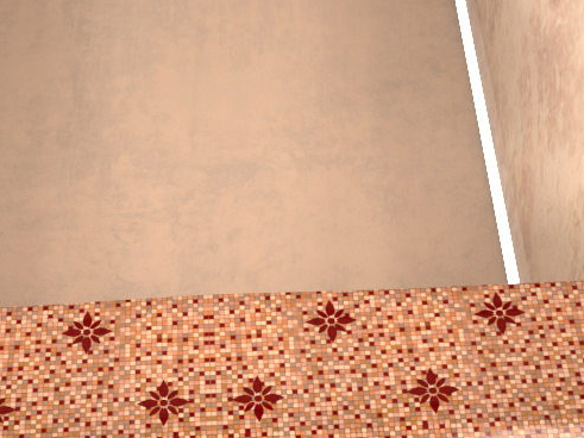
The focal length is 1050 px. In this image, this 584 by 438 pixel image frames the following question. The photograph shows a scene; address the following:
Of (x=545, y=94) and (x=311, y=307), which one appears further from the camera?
(x=545, y=94)

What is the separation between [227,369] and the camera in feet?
11.2

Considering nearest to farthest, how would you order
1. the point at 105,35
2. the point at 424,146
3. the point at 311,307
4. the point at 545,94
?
the point at 311,307 → the point at 545,94 → the point at 424,146 → the point at 105,35

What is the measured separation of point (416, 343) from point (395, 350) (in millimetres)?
77

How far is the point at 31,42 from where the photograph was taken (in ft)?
27.5

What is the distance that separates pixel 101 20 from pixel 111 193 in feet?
5.60

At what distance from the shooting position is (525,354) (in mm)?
3472

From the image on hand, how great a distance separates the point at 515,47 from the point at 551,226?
1398 millimetres

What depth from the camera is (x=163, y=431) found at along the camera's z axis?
10.8 ft

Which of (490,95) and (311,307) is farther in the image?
(490,95)

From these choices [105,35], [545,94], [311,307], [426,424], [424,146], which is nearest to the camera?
[426,424]

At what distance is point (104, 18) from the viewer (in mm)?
8546

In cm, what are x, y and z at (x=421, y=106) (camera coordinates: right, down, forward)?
(96, -82, 805)

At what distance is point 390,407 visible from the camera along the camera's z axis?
3.35m

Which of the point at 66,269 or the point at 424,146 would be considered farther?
the point at 424,146

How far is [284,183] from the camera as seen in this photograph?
7621mm

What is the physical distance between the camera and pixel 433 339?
3499 millimetres

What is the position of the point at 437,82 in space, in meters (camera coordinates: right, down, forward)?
(1.09, -1.01, 8.19)

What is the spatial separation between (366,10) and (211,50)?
4.24 feet

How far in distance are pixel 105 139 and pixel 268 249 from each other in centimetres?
155

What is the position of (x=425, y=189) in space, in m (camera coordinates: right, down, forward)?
(0.94, -0.20, 7.60)

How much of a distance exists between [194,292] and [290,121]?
1623 millimetres

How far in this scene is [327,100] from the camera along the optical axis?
26.5 feet
